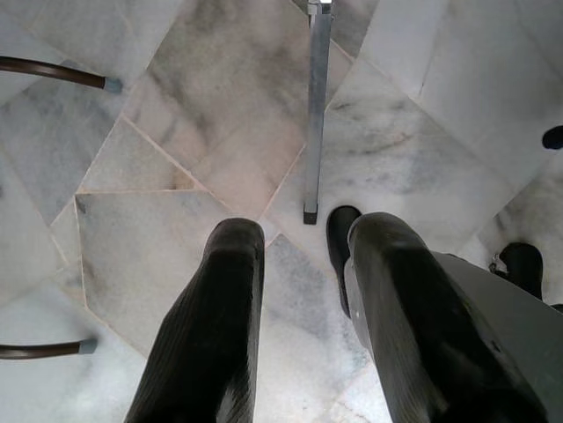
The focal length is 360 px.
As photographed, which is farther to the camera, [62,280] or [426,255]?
[62,280]

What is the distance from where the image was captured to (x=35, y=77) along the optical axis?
645 millimetres

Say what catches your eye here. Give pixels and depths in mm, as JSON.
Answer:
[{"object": "marble floor", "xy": [157, 131], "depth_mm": 633}]

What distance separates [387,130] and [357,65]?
0.406 ft

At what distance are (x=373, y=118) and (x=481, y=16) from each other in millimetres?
247

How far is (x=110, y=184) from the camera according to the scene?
64.3 cm

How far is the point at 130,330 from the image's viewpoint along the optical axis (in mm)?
650

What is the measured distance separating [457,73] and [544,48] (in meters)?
0.143

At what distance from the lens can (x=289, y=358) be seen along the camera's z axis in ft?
2.059

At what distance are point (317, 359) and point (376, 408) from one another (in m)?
0.136

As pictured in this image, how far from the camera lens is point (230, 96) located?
0.622 meters

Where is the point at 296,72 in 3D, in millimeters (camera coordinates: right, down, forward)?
(18, -238, 612)

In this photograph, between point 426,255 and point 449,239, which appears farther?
point 449,239

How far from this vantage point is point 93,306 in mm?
654

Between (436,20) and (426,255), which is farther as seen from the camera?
(436,20)

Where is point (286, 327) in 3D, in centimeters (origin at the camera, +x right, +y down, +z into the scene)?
(0.1, 20.9, 62.6)

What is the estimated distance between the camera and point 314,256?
61.9 centimetres

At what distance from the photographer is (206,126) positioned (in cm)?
62.7
